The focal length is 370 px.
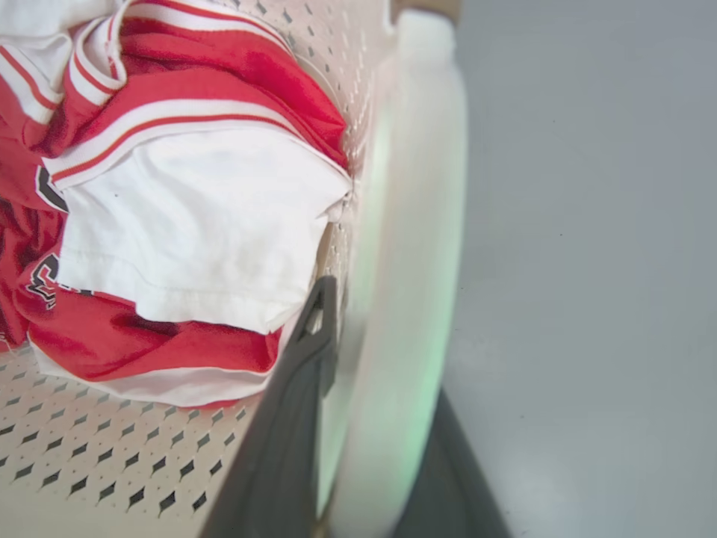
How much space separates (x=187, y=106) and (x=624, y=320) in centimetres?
29.7

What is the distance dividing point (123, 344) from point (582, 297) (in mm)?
285

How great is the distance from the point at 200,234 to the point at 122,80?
0.291 ft

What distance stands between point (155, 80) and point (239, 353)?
153mm

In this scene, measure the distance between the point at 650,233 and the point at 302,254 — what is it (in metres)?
0.23

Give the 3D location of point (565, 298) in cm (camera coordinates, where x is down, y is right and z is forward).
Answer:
(1.9, 13.7, 24.9)

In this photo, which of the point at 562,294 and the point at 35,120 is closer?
the point at 35,120

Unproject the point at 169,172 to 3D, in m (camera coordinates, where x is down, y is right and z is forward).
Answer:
(-0.052, -0.103, 0.197)

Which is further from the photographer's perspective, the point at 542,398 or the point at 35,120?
the point at 542,398

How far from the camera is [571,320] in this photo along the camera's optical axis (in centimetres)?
25.0

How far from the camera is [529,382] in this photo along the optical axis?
0.26m

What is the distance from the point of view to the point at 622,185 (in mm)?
240

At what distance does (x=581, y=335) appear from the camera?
9.89 inches

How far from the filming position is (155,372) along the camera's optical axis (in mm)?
206

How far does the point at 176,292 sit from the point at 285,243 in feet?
0.22

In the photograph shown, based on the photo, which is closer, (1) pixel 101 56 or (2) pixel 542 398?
(1) pixel 101 56

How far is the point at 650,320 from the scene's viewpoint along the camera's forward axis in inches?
9.83

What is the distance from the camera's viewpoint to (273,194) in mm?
203

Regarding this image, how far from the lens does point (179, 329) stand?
212 millimetres

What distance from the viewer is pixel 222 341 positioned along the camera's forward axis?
0.686 feet

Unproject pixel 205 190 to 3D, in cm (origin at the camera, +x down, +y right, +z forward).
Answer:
(-4.3, -8.4, 20.0)
